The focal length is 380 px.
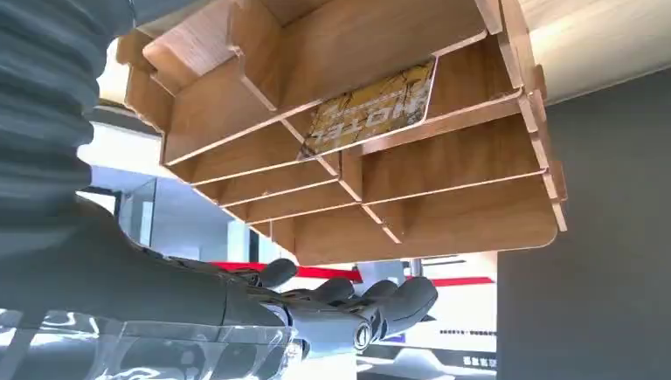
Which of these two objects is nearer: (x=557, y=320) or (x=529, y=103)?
(x=529, y=103)

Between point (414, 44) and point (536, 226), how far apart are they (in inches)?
5.36

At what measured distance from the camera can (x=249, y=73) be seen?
0.171 meters

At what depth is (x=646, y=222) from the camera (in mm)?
240

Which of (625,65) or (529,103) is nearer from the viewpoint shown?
(529,103)

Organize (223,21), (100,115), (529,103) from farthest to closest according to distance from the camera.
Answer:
1. (100,115)
2. (223,21)
3. (529,103)

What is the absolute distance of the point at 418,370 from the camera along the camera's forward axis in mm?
6240

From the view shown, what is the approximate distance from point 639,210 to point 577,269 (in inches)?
2.21

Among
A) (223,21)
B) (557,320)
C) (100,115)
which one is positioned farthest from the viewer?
(100,115)

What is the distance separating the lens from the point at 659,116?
0.882 ft

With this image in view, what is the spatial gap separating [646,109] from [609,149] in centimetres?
4.1

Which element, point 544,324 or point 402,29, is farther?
point 544,324

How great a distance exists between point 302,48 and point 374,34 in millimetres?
41

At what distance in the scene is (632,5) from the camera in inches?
8.88

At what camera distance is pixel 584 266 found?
25.2 centimetres

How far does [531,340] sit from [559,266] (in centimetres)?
5.6

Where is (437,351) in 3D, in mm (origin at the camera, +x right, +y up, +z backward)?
(1818, -2887, -6651)

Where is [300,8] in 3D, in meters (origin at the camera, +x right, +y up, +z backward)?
(-0.017, 0.090, -0.187)

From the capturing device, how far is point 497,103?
0.164 meters

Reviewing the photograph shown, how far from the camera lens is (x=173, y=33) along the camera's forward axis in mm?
215

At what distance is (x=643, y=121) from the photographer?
0.275 m

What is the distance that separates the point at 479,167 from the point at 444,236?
2.64 inches

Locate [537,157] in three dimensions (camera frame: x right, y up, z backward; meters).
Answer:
(0.092, 0.015, -0.169)
